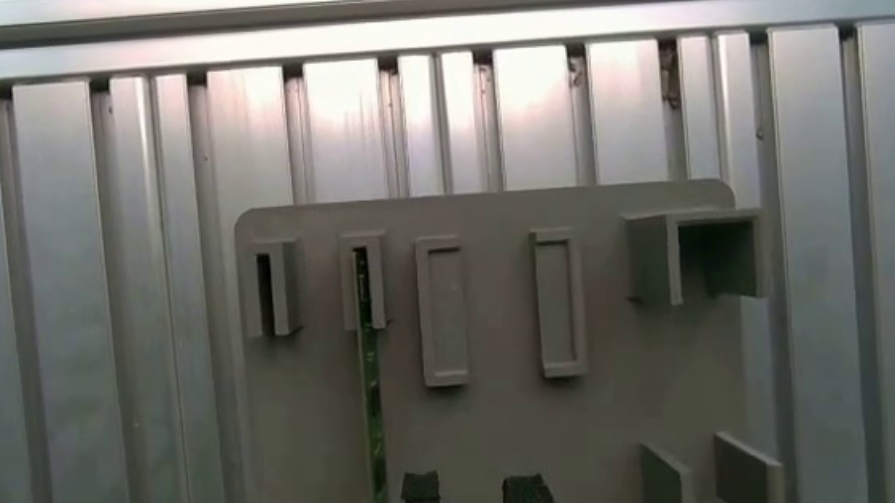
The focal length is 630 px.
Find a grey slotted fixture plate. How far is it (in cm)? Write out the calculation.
Pixel: (518, 393)
Opposite edges: (254, 428), (744, 395)
Size in the image = √((744 − 254)² + (428 − 395)²) = 491 px
Real size ≈ 20.4 cm
Distance from the camera = focal length × real size / size in the image = 630 × 20.4 / 491 = 26.2 cm
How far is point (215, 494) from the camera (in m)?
0.263
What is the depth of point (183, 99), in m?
0.261
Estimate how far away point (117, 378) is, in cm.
26.0
